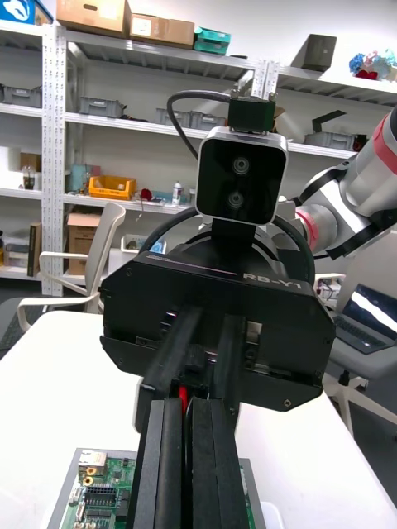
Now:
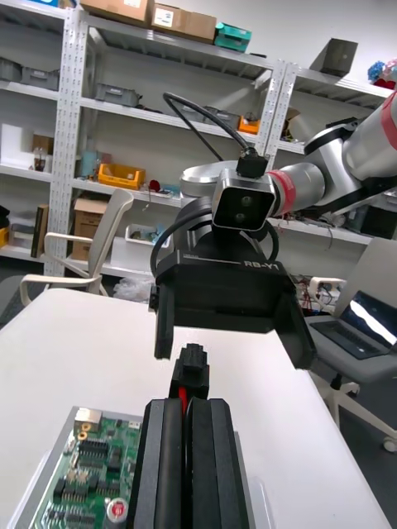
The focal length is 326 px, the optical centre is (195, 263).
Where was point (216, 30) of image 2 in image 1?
[195, 35]
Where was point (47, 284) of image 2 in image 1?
[45, 306]
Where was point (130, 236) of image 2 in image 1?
[125, 247]
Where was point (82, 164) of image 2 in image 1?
[71, 179]
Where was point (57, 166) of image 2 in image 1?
[47, 183]
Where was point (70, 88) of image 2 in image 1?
[54, 104]
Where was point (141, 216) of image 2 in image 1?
[135, 225]
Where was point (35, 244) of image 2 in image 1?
[31, 262]
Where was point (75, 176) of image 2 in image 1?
[66, 191]
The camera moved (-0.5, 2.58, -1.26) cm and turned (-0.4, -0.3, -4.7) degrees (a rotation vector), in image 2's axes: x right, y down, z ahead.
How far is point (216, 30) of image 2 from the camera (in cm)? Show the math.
Same point in image 1: (195, 35)
Lens distortion: small
With the camera's turn undone = (195, 35) rotated by (0.4, 0.3, 4.7) degrees = (216, 32)
Shift in y = 32 − 30 = 2 px, too small to triangulate
Estimated depth ≈ 213.8 cm
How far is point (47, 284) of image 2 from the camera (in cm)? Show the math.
Same point in image 1: (45, 306)
Lens distortion: small
With the camera's turn undone = (45, 306) rotated by (0.4, 0.3, 4.7) degrees = (44, 291)
Shift in y = 291 − 284 = 7 px, too small to triangulate
Estimated depth ≈ 112.8 cm
